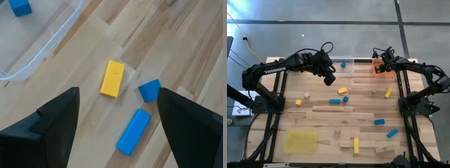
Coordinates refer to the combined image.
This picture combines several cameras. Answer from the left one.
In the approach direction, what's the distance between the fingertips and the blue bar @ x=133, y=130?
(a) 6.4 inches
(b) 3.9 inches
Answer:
(a)
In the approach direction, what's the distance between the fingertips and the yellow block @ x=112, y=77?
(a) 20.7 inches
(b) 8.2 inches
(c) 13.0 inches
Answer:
(b)
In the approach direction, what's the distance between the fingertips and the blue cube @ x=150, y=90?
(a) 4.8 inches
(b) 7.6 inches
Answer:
(b)
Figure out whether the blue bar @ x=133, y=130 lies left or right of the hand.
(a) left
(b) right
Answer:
(b)
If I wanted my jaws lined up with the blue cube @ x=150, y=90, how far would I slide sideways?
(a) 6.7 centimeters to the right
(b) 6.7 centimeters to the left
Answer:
(a)
